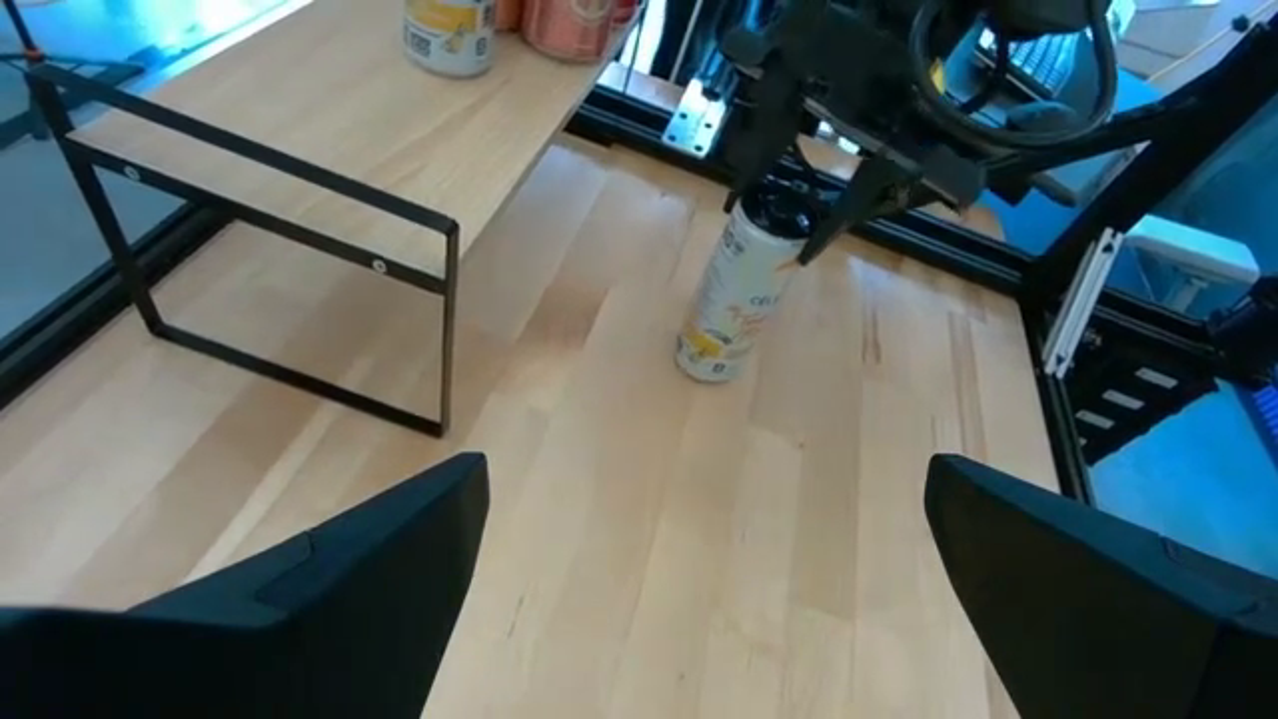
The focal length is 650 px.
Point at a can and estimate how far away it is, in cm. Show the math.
Pixel: (460, 60)
Opposite edges: (406, 38), (492, 38)
Size in the image = 492 - 406 = 86 px
True size ≈ 5.4 cm
Distance from the camera = focal length * true size / size in the image = 650 * 5.4 / 86 = 40.8 cm
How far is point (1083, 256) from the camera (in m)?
0.659
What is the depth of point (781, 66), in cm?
38.4
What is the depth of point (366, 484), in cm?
39.4
